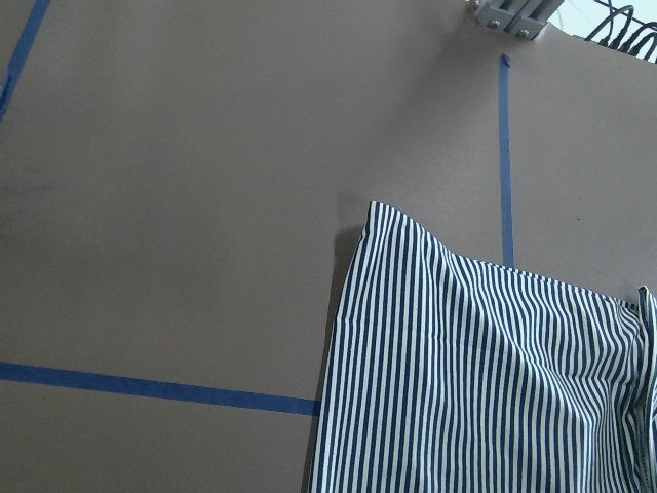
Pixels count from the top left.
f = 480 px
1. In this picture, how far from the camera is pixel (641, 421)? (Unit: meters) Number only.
0.371
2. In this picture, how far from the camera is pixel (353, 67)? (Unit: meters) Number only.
0.420
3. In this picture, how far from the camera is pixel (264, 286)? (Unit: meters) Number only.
0.339
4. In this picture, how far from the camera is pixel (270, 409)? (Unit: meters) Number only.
0.314
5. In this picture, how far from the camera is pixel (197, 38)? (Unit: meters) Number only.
0.390
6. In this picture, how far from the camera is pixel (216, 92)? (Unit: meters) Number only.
0.379
